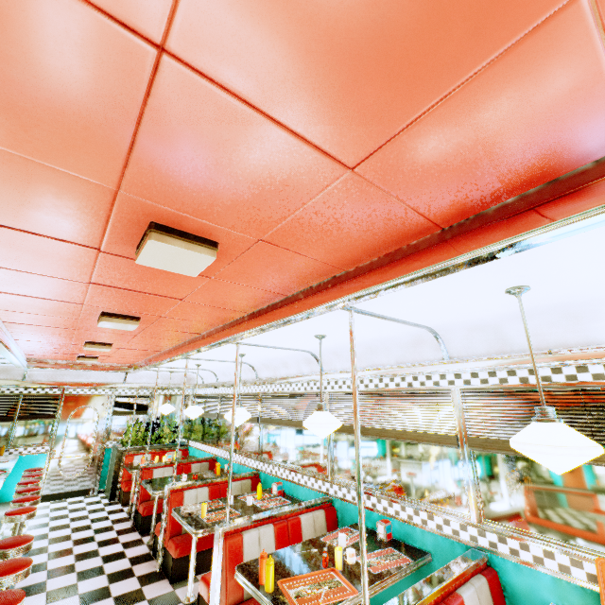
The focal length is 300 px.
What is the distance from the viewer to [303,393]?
5074 mm

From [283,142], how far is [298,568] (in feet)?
11.5

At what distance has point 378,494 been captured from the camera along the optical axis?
3.65 metres

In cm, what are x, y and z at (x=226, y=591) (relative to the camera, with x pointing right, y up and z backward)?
(-76, -288, -302)

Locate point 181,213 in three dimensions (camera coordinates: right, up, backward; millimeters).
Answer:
(-560, 412, -1394)

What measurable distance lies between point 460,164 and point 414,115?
308 millimetres

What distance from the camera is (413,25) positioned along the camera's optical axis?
2.26ft

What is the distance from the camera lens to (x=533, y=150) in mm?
1043

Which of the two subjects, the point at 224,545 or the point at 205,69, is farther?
the point at 224,545

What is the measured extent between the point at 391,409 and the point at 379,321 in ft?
4.69

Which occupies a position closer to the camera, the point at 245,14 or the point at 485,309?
the point at 245,14

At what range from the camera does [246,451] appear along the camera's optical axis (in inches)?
248

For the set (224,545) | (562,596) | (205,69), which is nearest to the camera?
(205,69)

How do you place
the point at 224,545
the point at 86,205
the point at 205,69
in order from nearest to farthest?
the point at 205,69
the point at 86,205
the point at 224,545

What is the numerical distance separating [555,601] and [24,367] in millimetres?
8540

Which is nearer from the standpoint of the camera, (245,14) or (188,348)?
(245,14)

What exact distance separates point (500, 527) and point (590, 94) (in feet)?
10.8

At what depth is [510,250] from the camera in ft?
4.25

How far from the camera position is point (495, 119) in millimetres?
926

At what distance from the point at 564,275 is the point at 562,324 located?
911mm

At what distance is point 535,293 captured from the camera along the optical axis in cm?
212

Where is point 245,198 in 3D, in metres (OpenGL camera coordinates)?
(-0.24, 0.44, -1.28)

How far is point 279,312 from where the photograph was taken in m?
2.53
